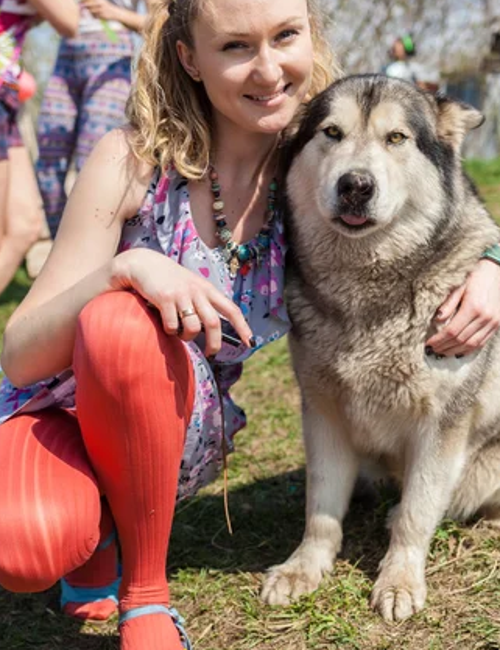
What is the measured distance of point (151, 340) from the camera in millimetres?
1763

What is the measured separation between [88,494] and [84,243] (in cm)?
58

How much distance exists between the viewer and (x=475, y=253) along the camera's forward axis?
2280 mm

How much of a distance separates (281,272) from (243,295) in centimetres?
14

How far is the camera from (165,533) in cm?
195

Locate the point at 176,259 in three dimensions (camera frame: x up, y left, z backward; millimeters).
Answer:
(161, 180, -2086)

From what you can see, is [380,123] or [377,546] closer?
[380,123]

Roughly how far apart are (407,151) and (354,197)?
10.0 inches

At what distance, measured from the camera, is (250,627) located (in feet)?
6.96

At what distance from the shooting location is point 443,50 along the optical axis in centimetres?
1705

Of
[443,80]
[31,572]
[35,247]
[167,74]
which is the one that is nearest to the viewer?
[31,572]

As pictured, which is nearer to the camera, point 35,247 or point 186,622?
point 186,622

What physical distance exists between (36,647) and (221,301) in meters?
1.01

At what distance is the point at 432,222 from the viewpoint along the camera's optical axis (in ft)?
7.20

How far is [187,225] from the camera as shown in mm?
2102

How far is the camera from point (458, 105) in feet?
7.46

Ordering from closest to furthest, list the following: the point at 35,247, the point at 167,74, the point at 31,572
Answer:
the point at 31,572 < the point at 167,74 < the point at 35,247

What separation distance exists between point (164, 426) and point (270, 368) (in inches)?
104

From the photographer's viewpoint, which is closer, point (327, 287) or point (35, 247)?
point (327, 287)

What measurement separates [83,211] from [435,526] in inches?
49.0

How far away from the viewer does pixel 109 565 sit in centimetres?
229

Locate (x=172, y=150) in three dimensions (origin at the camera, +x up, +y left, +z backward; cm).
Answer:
(43, 19, -208)

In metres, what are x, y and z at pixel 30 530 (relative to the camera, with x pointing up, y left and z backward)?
(-0.42, 0.45, -1.76)
